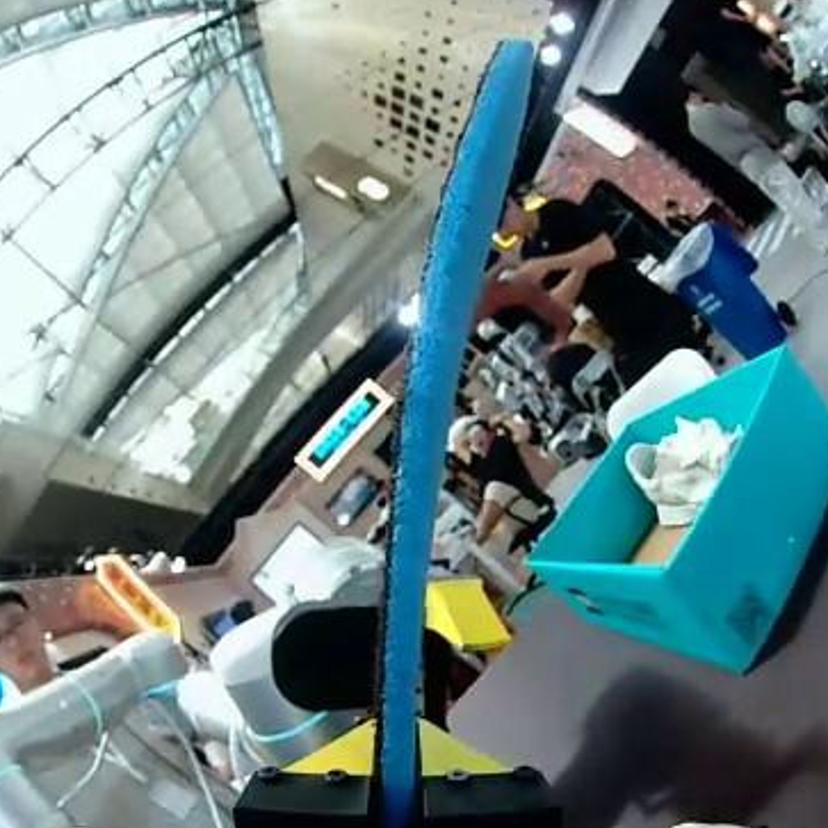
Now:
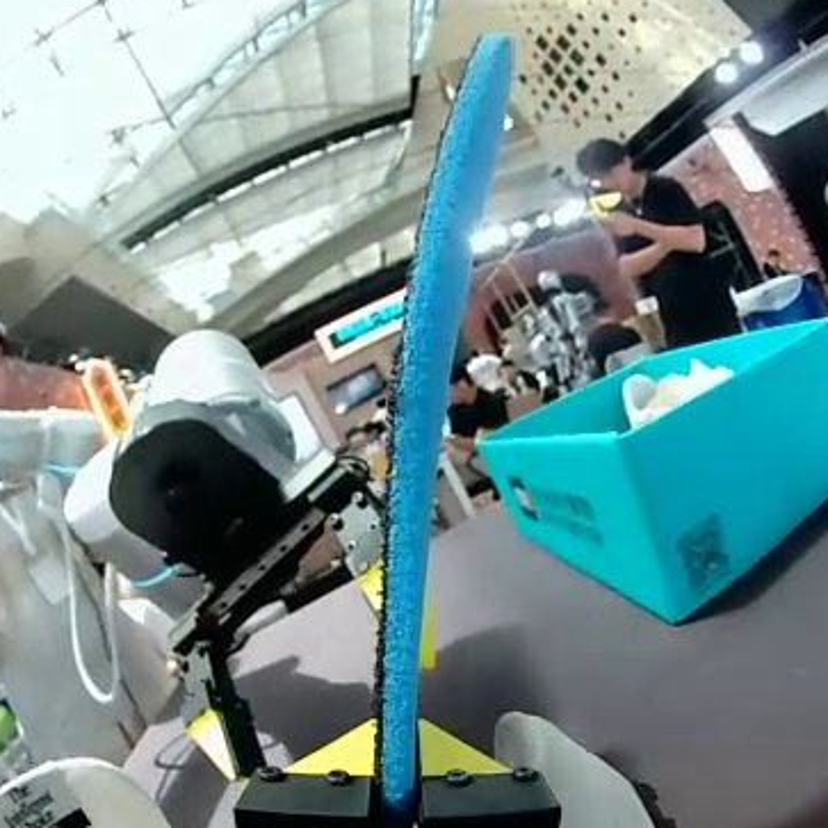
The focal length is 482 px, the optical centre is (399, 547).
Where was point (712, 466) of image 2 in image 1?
[735, 548]
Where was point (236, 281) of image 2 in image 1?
[200, 435]
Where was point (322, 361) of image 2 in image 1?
[312, 484]
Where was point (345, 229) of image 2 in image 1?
[282, 349]
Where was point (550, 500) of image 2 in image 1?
[612, 603]
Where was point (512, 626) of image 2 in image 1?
[612, 703]
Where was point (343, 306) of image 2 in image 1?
[311, 424]
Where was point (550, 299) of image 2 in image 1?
[497, 346]
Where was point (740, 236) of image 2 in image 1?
[634, 202]
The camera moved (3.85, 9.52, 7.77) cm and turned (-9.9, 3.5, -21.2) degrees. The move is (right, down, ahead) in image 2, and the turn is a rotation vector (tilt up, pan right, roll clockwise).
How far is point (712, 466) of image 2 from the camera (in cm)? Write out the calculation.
Match in image 1: (735, 548)
Lens distortion: too large to triangulate
Depth ≈ 27.0 cm
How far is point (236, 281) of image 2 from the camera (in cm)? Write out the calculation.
Match in image 1: (200, 435)
Lens distortion: too large to triangulate
Depth ≈ 594.4 cm
